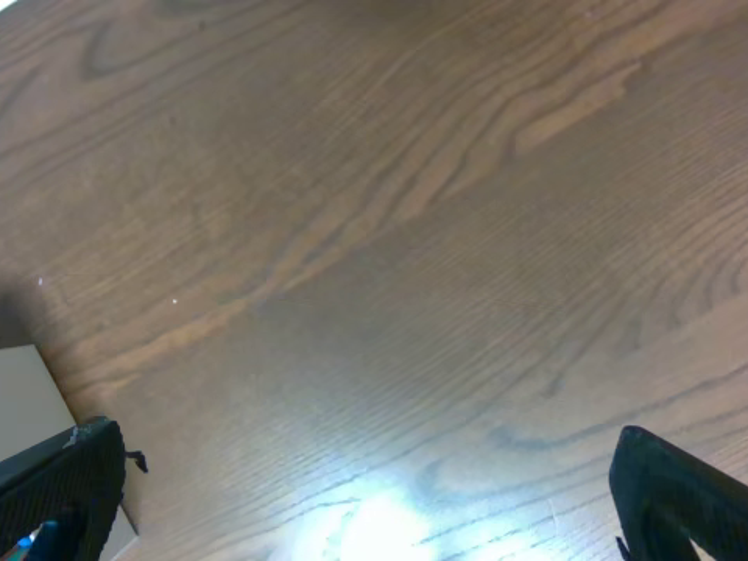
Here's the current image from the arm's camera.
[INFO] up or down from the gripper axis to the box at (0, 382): down
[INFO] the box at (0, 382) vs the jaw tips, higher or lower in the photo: higher
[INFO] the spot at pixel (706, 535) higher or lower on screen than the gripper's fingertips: lower
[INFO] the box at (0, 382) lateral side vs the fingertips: left
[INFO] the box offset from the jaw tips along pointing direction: 24.1 cm
